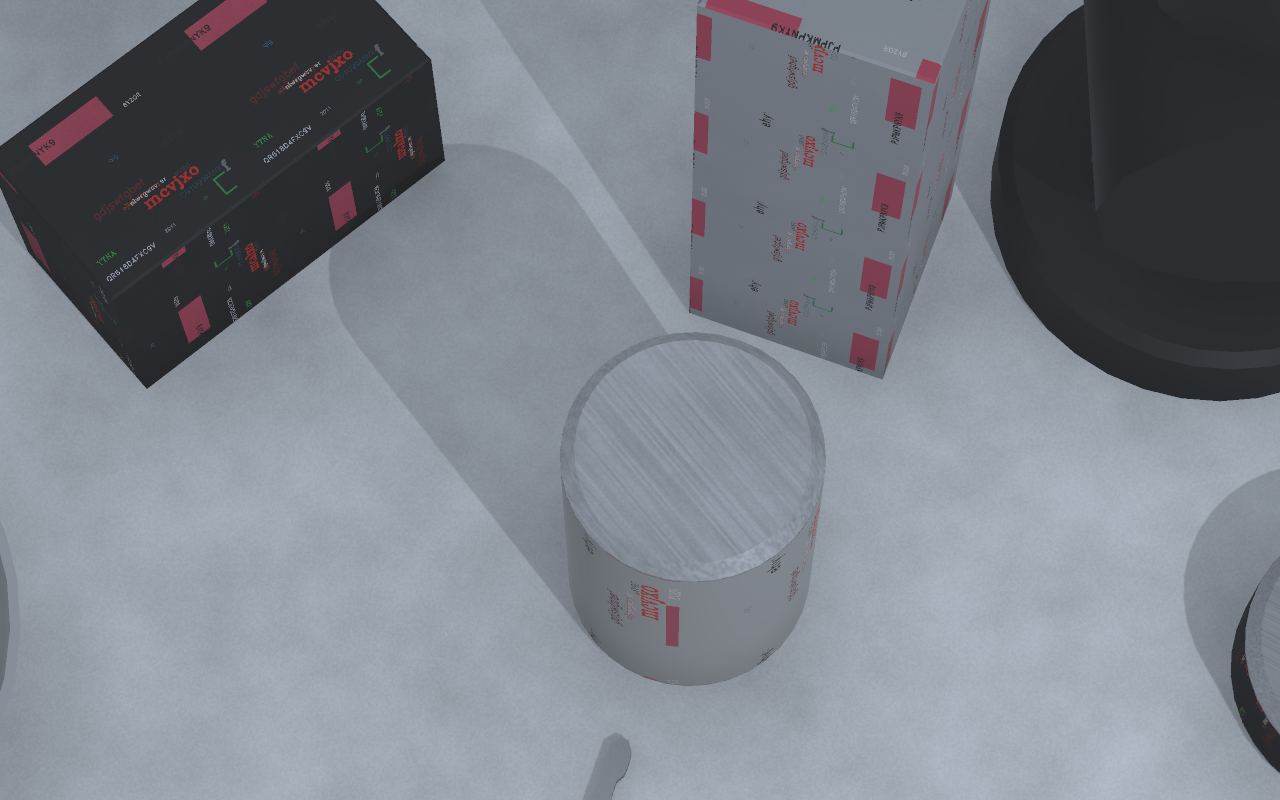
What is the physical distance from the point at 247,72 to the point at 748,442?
20.3 centimetres

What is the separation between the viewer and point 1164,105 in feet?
2.969

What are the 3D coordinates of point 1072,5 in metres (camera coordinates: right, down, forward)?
(0.142, -0.130, 1.093)

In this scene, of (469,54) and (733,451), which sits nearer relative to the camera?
(733,451)

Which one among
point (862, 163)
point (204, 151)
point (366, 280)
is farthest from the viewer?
point (366, 280)

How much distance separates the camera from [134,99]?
1.000 meters

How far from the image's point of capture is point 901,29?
856mm

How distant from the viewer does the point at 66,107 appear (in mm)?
999

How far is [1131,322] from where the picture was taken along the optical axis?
3.327 ft

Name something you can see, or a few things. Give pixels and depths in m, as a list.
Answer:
- can [691,506]: 0.914 m

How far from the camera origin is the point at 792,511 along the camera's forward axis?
2.995ft

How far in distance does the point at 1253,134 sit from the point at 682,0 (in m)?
0.263

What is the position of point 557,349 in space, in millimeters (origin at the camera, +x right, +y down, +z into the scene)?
(-26, -16, 1049)

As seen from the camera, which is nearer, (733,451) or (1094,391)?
(733,451)

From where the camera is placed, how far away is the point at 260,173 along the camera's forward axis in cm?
99.1

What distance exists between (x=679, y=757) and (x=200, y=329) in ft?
0.661

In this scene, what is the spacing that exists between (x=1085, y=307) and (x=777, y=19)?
0.202 meters

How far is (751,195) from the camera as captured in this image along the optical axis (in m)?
0.955
